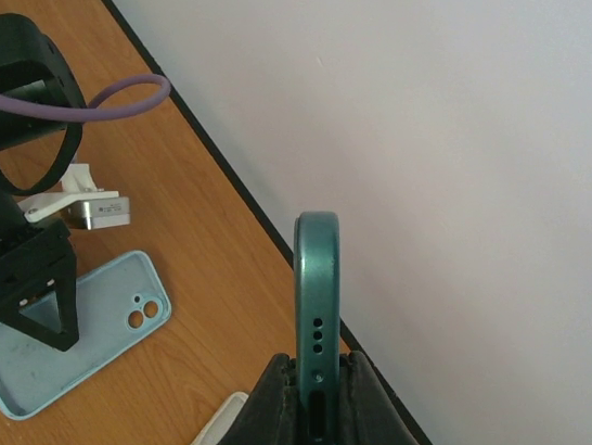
The range offset of the point at <356, 305> beyond the point at <304, 309> is 0.463 metres.
The range offset of the point at <510, 245> beyond the point at <380, 436> is 0.334 metres.
The range offset of the point at <535, 427> beyond the green phone at <318, 280> is 0.368 metres.
